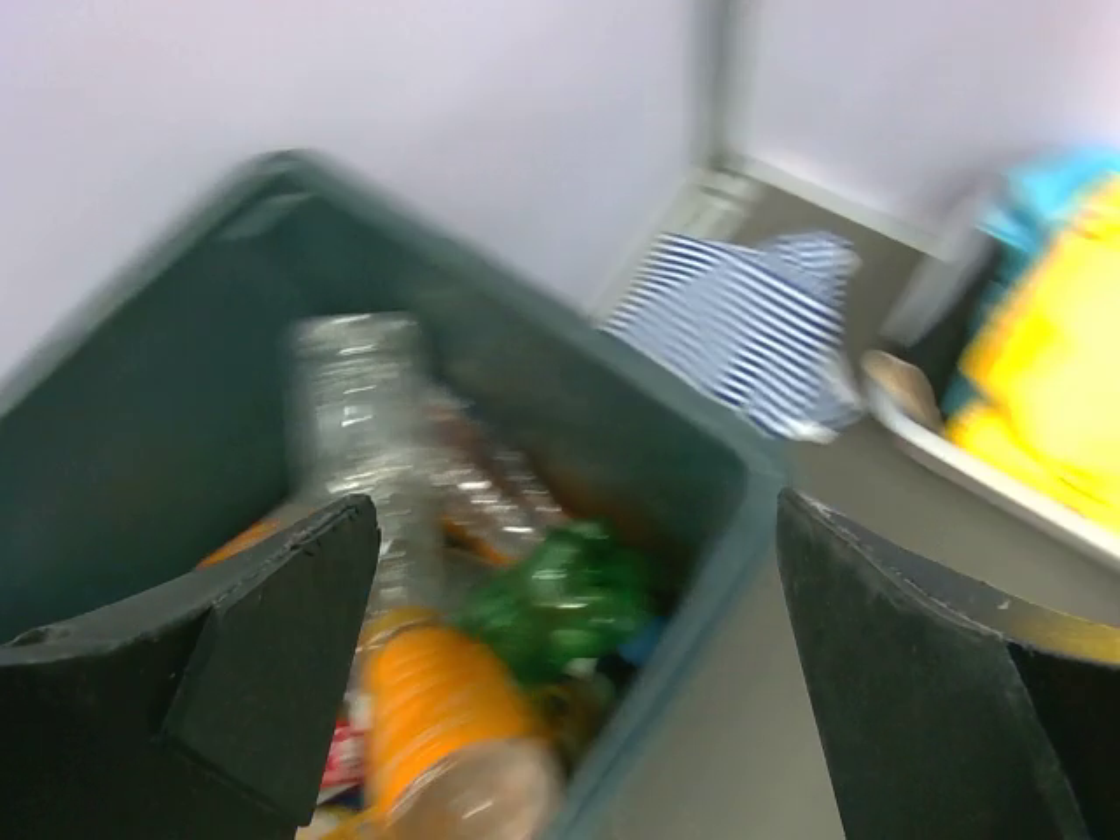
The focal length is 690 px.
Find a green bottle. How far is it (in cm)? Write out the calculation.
Position in the image: (573, 599)
Edge pixels: (500, 655), (634, 551)
Apparent size = √((634 - 500)² + (655 - 551)²) = 170 px
Real size ≈ 8.2 cm
Depth = focal length · real size / apparent size = 690 · 8.2 / 170 = 33.3 cm
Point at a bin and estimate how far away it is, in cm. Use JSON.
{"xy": [142, 427], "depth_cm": 31.3}
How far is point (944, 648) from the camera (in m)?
0.079
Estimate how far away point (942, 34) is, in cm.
49.7
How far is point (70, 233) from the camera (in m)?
0.266
